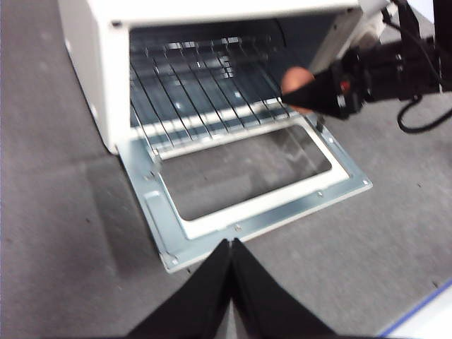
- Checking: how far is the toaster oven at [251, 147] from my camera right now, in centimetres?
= 47.4
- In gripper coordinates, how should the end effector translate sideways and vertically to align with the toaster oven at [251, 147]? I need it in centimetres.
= 2.9 right, 6.4 down
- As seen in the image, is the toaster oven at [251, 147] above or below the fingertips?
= above
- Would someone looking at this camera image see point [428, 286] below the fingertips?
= yes
